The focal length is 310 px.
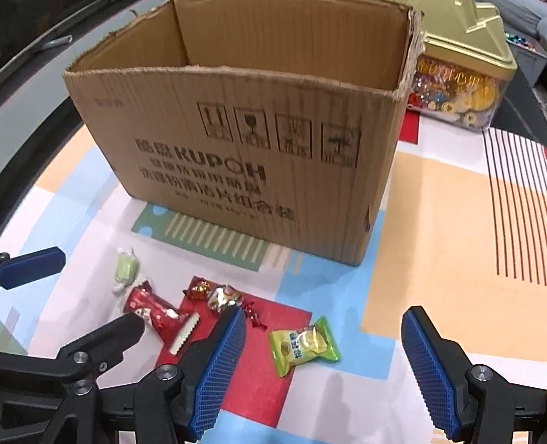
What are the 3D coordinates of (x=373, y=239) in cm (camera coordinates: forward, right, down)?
(23.7, 7.9, 1.4)

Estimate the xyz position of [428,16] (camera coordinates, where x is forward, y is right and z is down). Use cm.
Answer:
(23.8, 15.0, -21.5)

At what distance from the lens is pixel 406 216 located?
0.246 metres

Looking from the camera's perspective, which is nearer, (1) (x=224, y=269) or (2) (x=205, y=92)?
(2) (x=205, y=92)

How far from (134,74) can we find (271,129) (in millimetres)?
85

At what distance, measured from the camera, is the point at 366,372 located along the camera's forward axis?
0.180 meters

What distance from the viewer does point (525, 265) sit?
20.3cm

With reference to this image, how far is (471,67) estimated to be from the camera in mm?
241

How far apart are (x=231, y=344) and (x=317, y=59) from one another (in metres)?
0.239

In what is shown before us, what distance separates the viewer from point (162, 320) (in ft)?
0.647

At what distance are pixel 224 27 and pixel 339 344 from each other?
28.8 cm

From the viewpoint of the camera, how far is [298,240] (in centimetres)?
22.0

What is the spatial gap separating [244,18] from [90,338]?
26.7 cm

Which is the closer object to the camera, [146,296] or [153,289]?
[146,296]

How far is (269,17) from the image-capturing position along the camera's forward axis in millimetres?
226

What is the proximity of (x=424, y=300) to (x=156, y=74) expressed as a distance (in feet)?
0.741

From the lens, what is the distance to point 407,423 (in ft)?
0.508

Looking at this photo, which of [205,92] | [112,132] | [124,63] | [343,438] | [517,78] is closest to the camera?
[205,92]

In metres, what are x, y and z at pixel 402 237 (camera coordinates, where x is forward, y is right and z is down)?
(0.235, 0.104, 0.013)

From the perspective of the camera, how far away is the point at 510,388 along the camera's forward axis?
2.22 inches

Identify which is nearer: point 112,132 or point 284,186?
point 284,186

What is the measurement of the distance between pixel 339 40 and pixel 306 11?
38 millimetres

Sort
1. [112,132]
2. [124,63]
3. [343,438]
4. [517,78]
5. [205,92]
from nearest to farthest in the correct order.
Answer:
[205,92] < [343,438] < [112,132] < [124,63] < [517,78]
